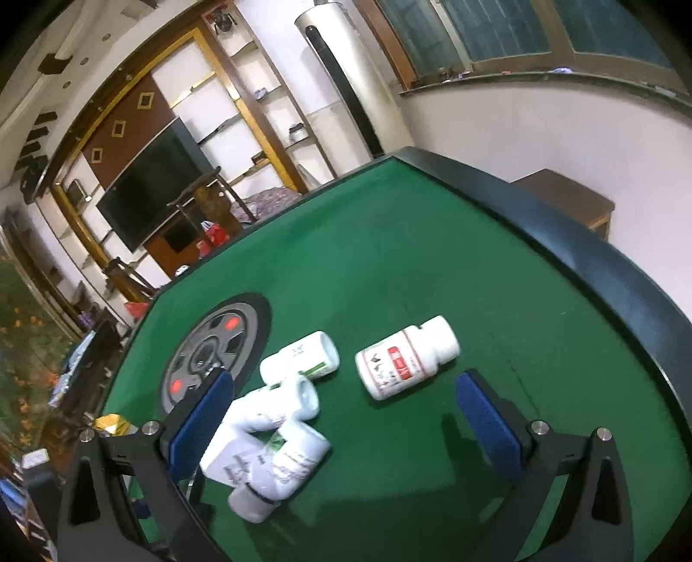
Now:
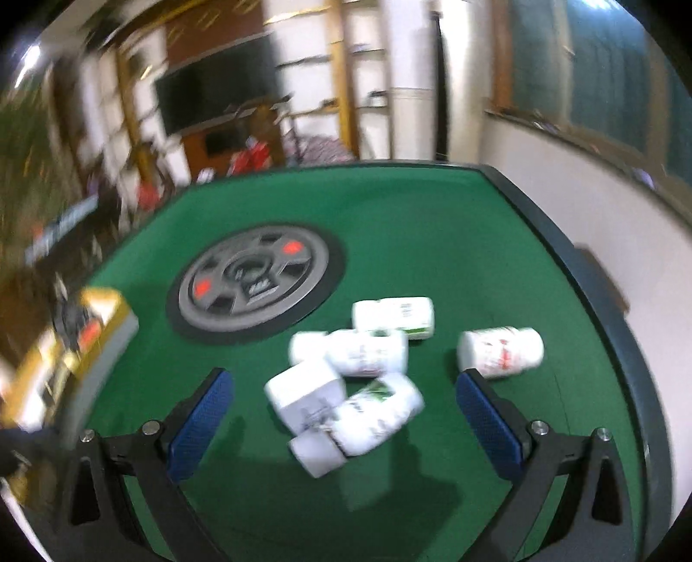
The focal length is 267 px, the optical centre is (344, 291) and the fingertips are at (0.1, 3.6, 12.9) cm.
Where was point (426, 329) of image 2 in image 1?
[326, 362]
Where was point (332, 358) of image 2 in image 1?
[248, 419]
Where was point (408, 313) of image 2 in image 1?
[302, 355]
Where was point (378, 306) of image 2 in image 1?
[277, 358]
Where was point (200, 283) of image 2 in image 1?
[174, 384]
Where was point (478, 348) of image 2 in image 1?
[364, 368]
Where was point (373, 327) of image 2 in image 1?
[275, 380]
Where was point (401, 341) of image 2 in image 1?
[292, 386]
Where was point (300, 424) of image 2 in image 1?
[229, 481]
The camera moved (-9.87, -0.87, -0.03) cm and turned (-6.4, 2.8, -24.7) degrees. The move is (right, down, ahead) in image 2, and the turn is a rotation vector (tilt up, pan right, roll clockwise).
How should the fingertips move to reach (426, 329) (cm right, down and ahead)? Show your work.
Same point in image 1: (326, 362)
Lens distortion: small
With the camera's turn undone = (326, 362) rotated by (6.4, -2.8, 24.7) degrees = (292, 316)
Parallax in x = 292 − 426 = -134 px
Pixels from centre = 292 − 344 = -52 px
Depth = (focal length × move right − pixels from centre × move ahead) / parallax = (267 × (-9.87) − (-52) × (-0.03)) / (-134) = (-2635.29 − 1.56) / (-134) = -2636.85 / (-134) = 19.7 cm
Right of the camera ≈ 6.3 cm
Down from the camera ≈ 3.0 cm
Offset = (right, down, depth) − fingertips = (6.3, 3.0, 19.7) − (0.1, 3.6, 12.9) = (6.2, -0.6, 6.8) cm
Between the fingers? no
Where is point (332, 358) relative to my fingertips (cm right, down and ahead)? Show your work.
Same point in image 1: (248, 419)
Lens distortion: too large to triangulate
Depth ≈ 17.3 cm
Right of the camera ≈ -0.8 cm
Down from the camera ≈ 4.5 cm
Offset = (right, down, depth) − fingertips = (-0.8, 4.5, 17.3) − (0.1, 3.6, 12.9) = (-0.9, 0.9, 4.4) cm
Between the fingers? no
